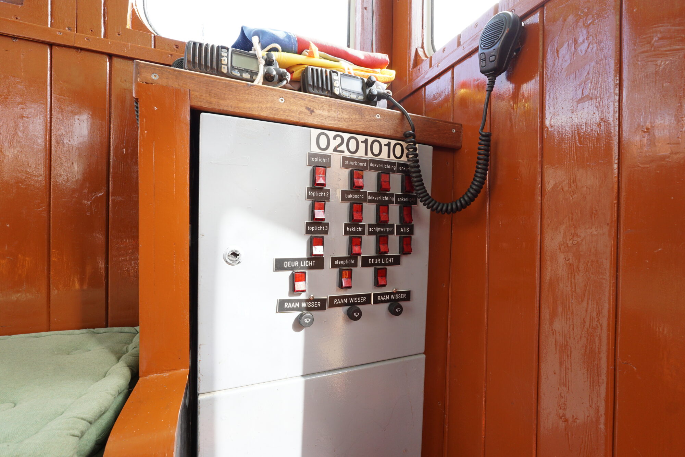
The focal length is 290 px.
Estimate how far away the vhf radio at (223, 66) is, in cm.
54.2
